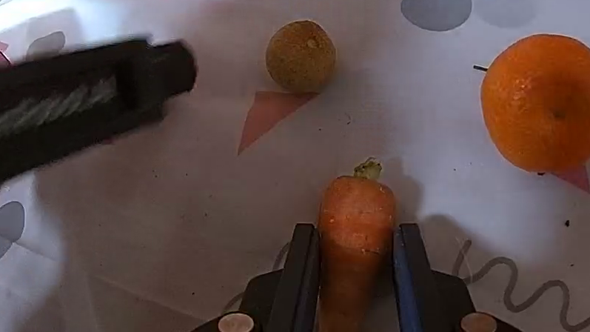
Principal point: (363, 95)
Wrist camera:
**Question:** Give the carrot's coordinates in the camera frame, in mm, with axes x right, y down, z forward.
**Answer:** [1, 24, 117]

